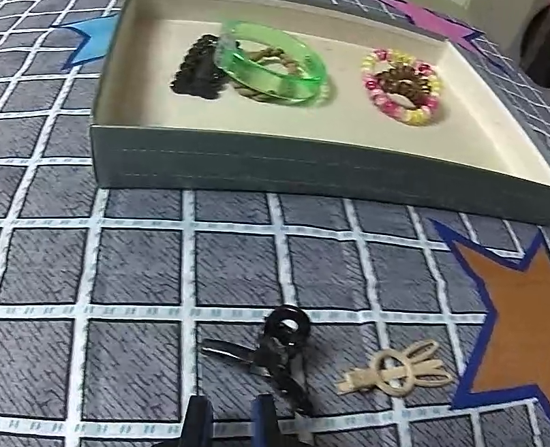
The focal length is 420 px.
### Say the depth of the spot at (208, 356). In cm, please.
14.0

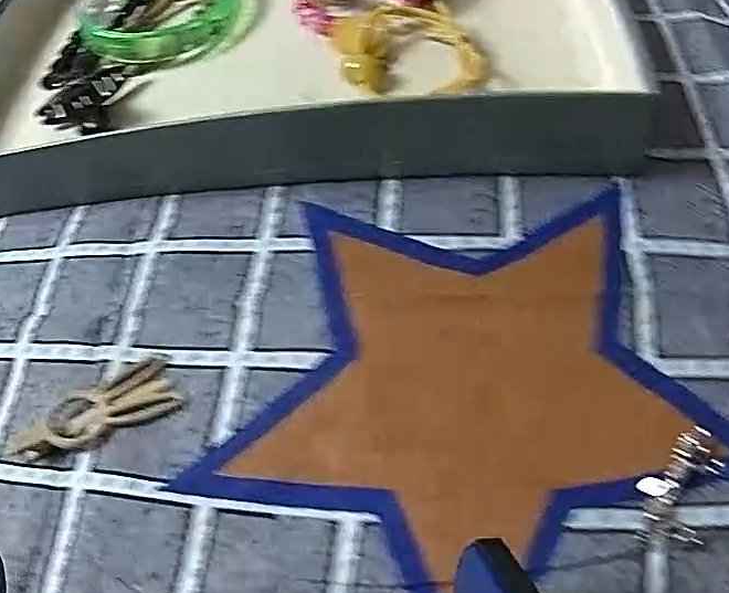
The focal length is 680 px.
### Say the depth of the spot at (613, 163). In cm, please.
21.3

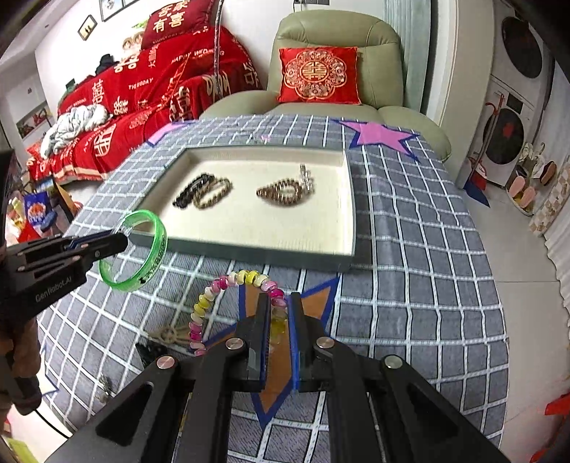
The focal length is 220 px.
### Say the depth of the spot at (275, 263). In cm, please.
23.2

